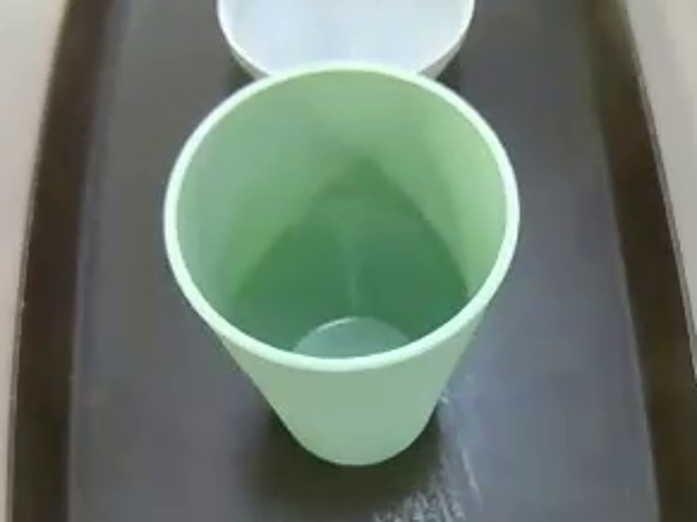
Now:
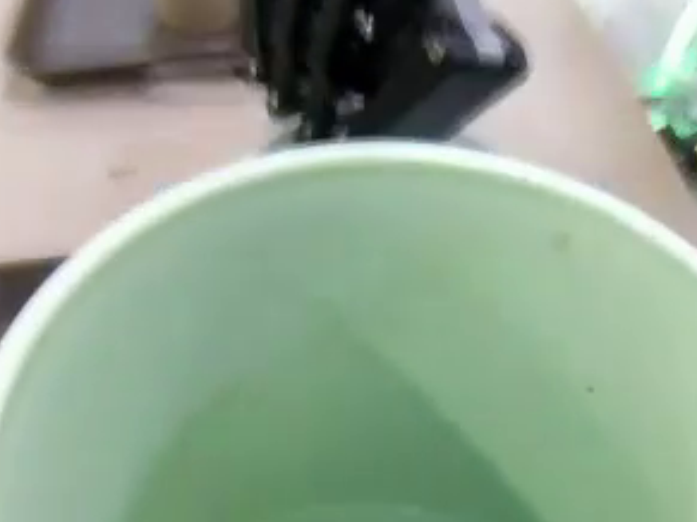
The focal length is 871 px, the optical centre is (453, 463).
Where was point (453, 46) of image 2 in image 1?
out of view
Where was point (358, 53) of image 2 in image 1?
out of view
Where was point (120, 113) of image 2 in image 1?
out of view
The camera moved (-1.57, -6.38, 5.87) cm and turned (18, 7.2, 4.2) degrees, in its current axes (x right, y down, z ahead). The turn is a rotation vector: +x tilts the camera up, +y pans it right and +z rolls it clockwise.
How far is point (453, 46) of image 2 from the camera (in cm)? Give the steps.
Same point in image 1: out of view, so can't triangulate
Depth by eye ≈ 20.0 cm
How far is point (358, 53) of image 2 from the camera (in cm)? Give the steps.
Same point in image 1: out of view, so can't triangulate
Depth by eye ≈ 23.4 cm
